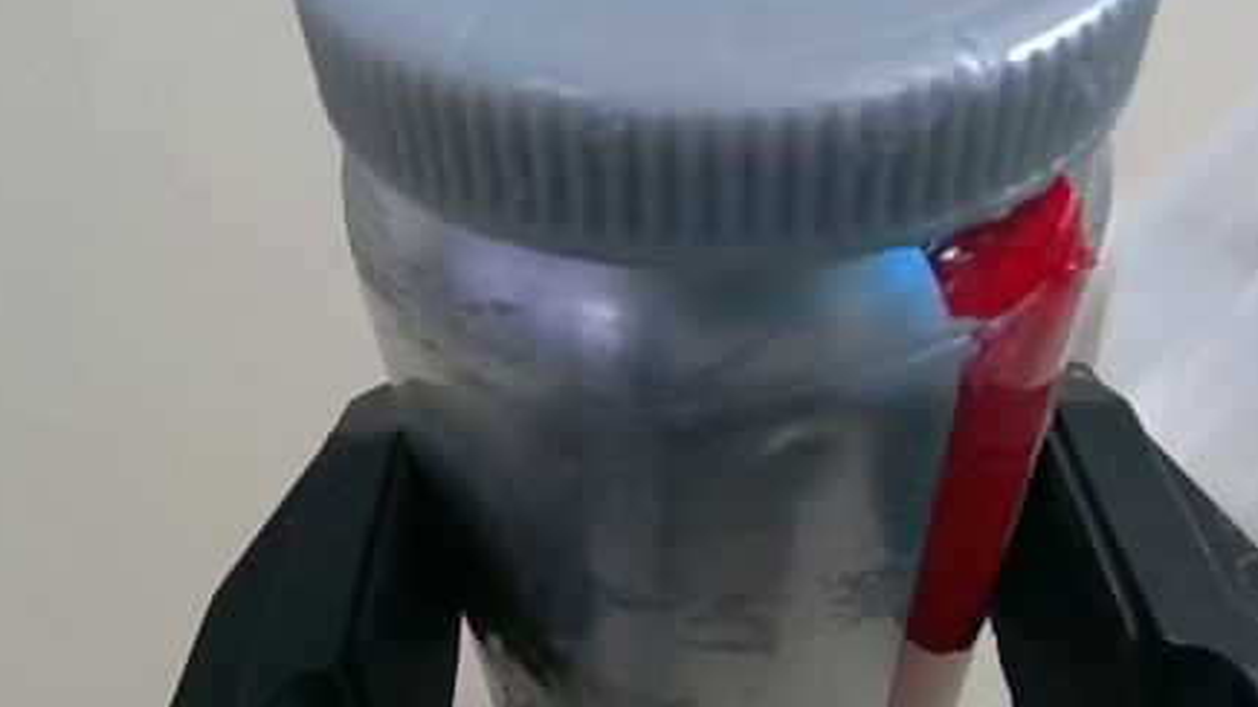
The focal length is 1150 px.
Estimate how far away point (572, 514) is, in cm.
8.1
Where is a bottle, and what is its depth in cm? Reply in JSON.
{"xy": [729, 47], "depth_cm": 6.0}
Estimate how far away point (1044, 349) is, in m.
0.08
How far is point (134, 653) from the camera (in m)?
0.20
